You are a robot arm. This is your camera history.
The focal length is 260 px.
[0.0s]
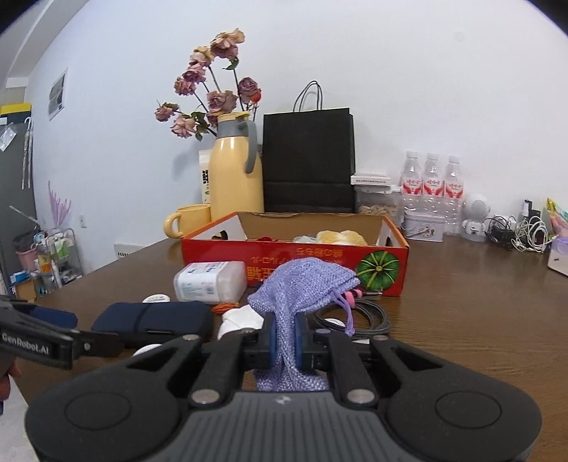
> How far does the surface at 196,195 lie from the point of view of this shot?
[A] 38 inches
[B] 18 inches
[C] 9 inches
[A]
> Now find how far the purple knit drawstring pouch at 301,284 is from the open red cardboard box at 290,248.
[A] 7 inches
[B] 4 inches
[A]
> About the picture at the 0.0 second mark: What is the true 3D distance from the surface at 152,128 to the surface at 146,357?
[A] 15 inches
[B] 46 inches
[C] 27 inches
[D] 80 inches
[B]
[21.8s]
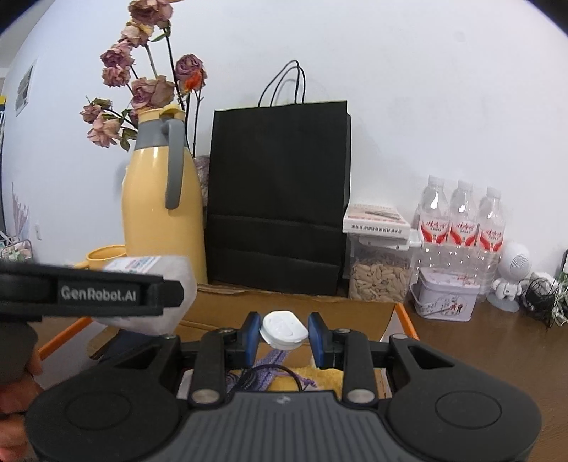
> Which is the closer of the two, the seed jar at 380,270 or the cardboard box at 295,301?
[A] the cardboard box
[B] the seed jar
[A]
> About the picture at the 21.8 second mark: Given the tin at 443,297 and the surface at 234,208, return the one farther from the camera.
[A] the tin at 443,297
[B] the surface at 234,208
[B]
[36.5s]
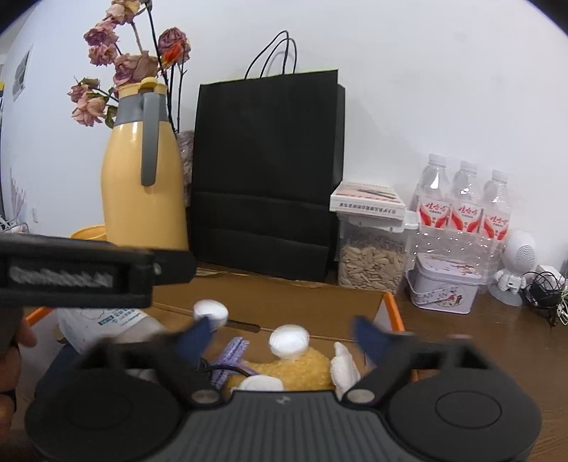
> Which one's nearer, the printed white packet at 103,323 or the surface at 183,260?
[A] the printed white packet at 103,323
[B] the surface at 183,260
[B]
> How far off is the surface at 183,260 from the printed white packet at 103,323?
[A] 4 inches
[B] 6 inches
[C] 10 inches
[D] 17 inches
[A]
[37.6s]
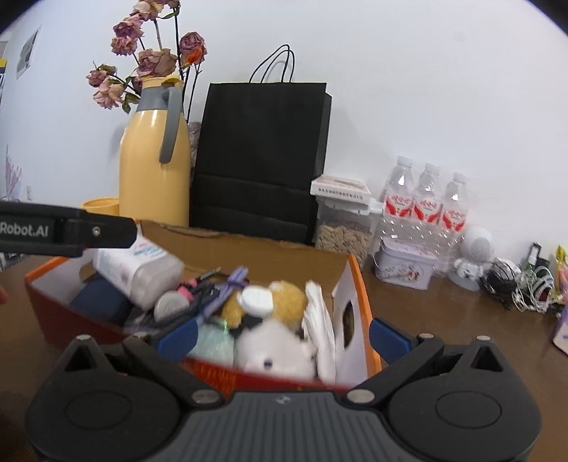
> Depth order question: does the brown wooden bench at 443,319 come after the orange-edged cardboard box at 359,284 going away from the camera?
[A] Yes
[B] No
[A]
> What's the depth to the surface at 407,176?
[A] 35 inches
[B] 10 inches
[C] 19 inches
[C]
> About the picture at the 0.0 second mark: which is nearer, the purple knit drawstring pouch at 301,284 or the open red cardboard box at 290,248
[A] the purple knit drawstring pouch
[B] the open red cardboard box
[A]
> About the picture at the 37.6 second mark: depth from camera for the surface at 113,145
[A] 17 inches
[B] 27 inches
[B]
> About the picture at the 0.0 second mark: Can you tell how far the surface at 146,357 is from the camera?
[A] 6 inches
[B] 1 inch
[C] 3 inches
[C]
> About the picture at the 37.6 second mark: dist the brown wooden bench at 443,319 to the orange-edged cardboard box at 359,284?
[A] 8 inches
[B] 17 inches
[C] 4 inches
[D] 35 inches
[A]
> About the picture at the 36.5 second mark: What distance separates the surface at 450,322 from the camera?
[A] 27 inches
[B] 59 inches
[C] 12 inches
[C]
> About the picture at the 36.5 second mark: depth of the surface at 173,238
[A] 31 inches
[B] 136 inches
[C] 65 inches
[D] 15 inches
[D]
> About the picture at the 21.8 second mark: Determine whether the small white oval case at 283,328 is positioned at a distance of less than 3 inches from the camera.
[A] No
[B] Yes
[A]
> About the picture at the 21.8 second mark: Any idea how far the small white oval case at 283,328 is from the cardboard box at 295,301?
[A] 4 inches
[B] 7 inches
[B]
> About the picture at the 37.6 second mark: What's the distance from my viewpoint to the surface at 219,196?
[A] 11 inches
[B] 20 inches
[B]
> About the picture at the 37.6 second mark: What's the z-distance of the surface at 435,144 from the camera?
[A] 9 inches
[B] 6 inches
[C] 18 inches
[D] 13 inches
[C]
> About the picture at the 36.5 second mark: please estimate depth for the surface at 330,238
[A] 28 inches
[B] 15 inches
[B]
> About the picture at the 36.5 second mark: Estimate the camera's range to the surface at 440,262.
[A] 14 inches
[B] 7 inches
[A]
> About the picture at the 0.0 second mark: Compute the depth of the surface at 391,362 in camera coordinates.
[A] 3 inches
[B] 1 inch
[A]
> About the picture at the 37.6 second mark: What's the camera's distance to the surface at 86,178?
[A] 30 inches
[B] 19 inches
[A]
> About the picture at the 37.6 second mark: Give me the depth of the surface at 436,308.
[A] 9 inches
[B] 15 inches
[B]
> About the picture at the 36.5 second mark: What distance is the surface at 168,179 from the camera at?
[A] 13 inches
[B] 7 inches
[A]
